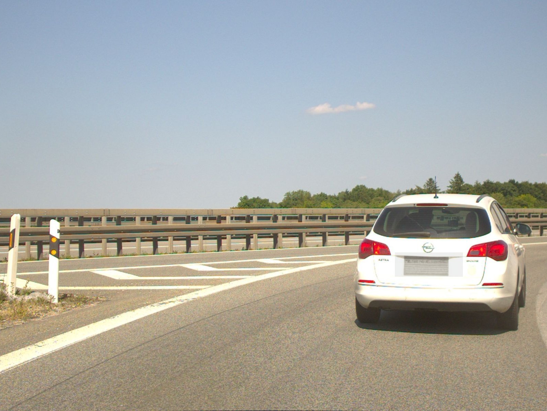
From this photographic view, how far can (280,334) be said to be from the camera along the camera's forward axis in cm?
1228

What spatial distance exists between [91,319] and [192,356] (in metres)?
2.89

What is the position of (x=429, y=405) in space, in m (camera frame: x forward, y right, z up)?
(8.47, 1.12, -1.43)

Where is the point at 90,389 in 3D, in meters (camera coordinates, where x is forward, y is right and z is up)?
(8.68, -1.36, -1.36)

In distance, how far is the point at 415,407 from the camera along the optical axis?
838cm

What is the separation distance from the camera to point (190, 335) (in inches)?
474

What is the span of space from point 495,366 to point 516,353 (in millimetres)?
919

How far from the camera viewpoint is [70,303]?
1488cm

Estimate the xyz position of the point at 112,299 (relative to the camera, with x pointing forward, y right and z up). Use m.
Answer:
(15.51, -2.13, -1.24)

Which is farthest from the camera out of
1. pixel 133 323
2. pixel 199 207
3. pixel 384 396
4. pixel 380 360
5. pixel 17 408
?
pixel 199 207

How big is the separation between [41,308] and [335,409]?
6634 millimetres

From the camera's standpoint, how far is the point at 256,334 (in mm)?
12149

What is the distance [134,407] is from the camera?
8.08 meters

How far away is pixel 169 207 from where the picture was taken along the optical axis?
30.1 m

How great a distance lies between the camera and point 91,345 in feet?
36.0

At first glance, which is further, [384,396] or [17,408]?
[384,396]

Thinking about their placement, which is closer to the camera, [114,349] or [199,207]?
[114,349]

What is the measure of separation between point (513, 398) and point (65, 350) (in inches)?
162

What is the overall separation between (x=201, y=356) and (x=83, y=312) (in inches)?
147

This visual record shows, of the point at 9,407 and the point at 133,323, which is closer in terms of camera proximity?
the point at 9,407

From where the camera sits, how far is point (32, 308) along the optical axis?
13252 mm

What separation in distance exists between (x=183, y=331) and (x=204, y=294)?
421 cm

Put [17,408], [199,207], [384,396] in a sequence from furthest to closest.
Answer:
[199,207], [384,396], [17,408]
